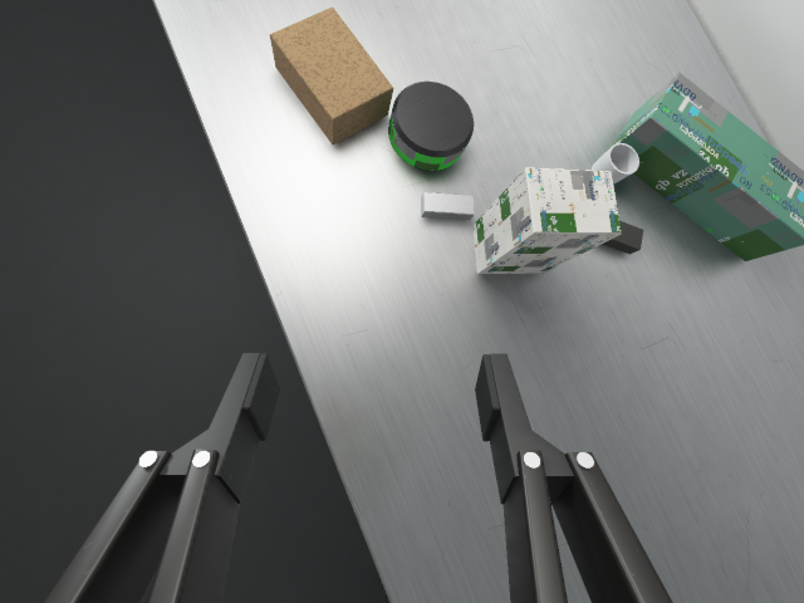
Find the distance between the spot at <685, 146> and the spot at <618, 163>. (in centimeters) 6
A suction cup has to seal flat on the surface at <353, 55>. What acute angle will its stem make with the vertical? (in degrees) 0
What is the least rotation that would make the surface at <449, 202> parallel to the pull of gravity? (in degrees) 90
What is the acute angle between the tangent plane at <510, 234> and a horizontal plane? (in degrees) 90
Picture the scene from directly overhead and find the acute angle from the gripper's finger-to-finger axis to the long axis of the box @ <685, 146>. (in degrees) 36
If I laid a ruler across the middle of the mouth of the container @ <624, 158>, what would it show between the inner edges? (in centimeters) 3
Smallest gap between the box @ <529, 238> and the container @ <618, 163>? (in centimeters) 10
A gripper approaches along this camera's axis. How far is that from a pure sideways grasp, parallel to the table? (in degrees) 75
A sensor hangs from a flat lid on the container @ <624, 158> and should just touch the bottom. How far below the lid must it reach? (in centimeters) 3
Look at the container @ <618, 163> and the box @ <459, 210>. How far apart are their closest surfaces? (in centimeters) 16
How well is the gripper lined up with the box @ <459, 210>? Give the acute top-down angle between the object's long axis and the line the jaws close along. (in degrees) 1
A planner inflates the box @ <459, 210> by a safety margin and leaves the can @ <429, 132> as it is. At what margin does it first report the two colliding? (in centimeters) 3
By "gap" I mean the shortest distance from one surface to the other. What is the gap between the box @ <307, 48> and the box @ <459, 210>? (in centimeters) 9
